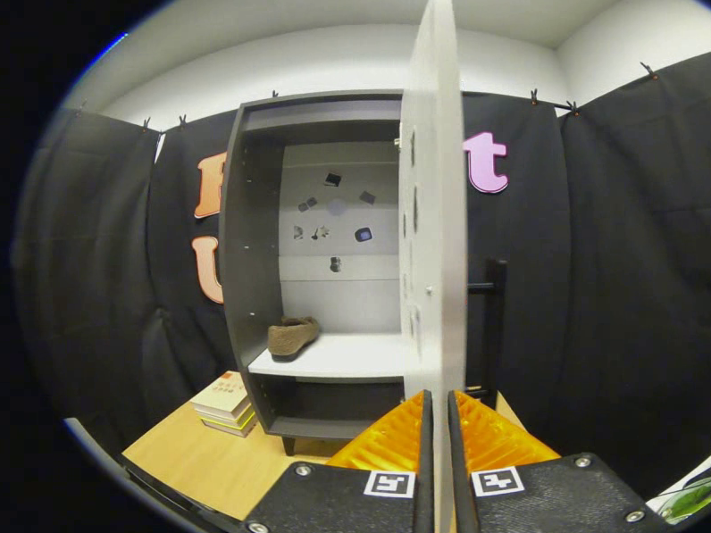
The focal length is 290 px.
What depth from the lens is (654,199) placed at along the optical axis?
5.18 inches

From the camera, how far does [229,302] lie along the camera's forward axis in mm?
132

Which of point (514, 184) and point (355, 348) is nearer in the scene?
point (355, 348)

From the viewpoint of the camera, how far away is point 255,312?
6.11 inches

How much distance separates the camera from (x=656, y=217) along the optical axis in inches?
5.19

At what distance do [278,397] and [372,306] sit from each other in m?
0.095

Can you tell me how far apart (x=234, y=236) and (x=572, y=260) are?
28.1 centimetres

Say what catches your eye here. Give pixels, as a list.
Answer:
- cabinet door (433, 207)
- light wooden table (210, 466)

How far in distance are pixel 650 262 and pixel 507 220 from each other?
0.135m

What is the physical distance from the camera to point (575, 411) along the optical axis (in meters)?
0.210

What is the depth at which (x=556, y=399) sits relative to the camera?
0.778ft

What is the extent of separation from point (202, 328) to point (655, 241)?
44.3 cm

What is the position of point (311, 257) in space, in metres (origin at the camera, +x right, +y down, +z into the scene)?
(-0.029, -0.007, 0.189)

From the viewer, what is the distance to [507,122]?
21.7 cm

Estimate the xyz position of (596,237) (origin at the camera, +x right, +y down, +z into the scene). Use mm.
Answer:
(215, -33, 199)

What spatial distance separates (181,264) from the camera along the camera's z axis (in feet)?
0.937

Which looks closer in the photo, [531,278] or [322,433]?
[322,433]
